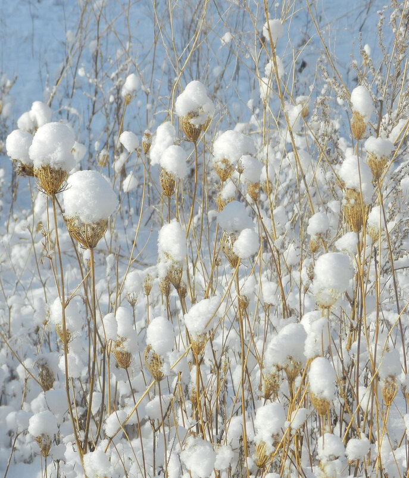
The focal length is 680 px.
Depth to the brown seed pod at pixel (353, 208), please.

I'd say 75.0 centimeters.

Tell me: pixel (169, 157) or the snow clump on seed head at pixel (331, 278), which is nearer the camera?

The snow clump on seed head at pixel (331, 278), by the look of it.

closer to camera: pixel (233, 221) or the snow ball shape at pixel (88, 206)?

The snow ball shape at pixel (88, 206).

Could you check if pixel (79, 231) is closer to the camera than 100 centimeters?

Yes

Is it more than 100 centimeters from the camera to pixel (282, 347)?

No

If I drew a straight line from the brown seed pod at pixel (353, 208) to the snow ball shape at pixel (88, 206), how long would it be?

It's about 29.9 centimeters.

how far away is pixel (169, 157) from the snow clump on seed head at pixel (331, 278)

It comes to 24.4 centimeters.

